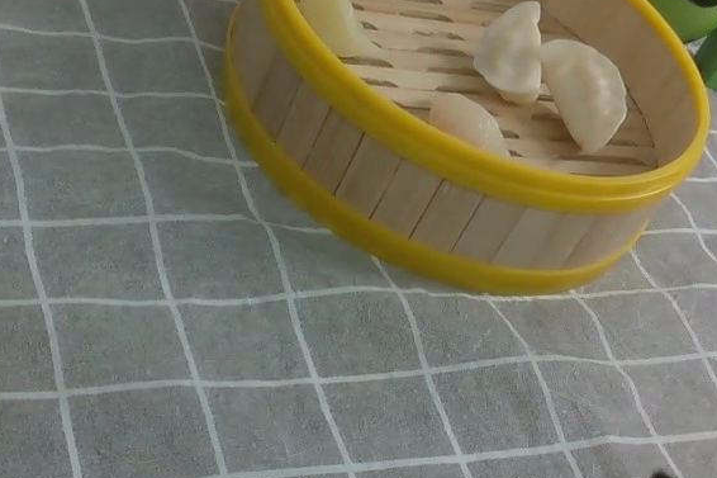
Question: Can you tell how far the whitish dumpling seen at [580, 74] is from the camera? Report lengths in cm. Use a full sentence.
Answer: In camera coordinates, the whitish dumpling seen at [580, 74] has a depth of 53.1 centimetres.

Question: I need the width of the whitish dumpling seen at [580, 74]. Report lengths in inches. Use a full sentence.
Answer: Measured across, the whitish dumpling seen at [580, 74] comes to 1.2 inches.

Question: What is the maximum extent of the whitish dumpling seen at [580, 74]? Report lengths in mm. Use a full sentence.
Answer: At full length, the whitish dumpling seen at [580, 74] measures close to 53 millimetres.

